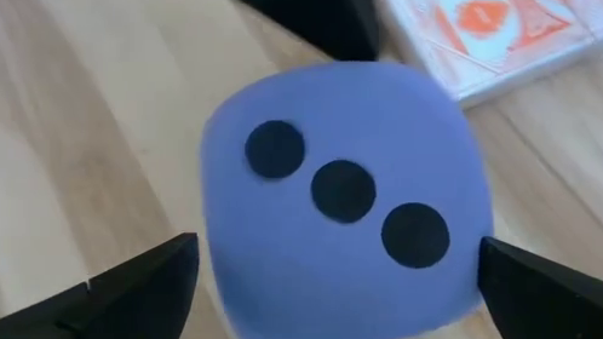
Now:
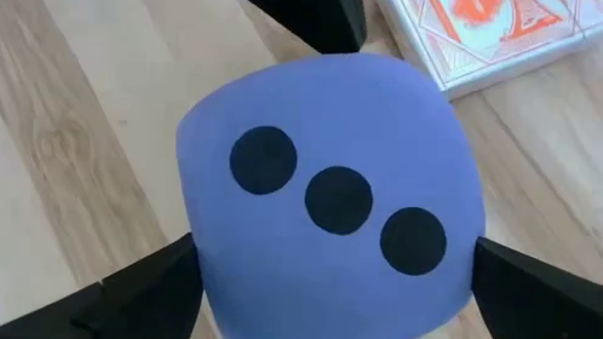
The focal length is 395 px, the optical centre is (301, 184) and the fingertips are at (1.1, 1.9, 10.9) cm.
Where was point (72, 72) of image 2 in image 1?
[96, 105]
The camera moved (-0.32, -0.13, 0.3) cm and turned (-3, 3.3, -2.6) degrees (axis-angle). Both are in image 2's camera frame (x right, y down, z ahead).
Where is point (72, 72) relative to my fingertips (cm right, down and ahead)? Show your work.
Same point in image 1: (96, 105)
Lens distortion: small
With the camera's turn undone = (96, 105) rotated by (3, -3.3, 2.6) degrees = (68, 70)
Parallax in x = 68 - 72 = -4 px, too small to triangulate
Estimated depth ≈ 19.9 cm
Right of the camera ≈ -11.7 cm
Down from the camera ≈ -5.7 cm
From the fingertips = (right, down, depth) - fingertips = (-11.7, -5.7, 19.9) - (1.1, 1.9, 10.9) = (-12.8, -7.6, 9.0) cm
Between the fingers? no
